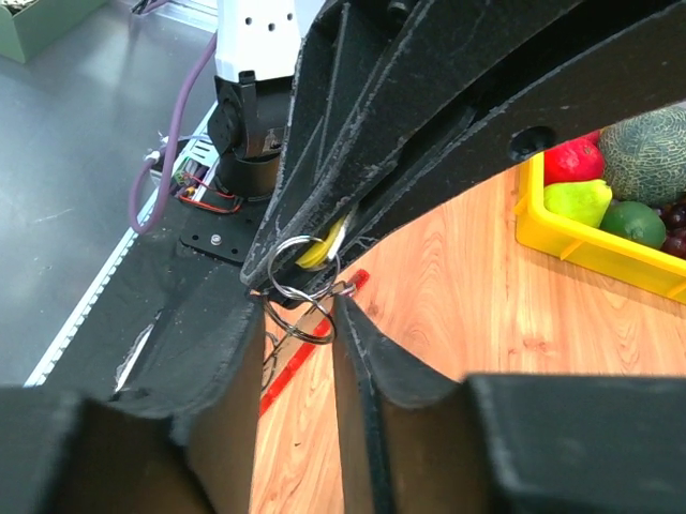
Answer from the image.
tray pixel:
(600, 252)
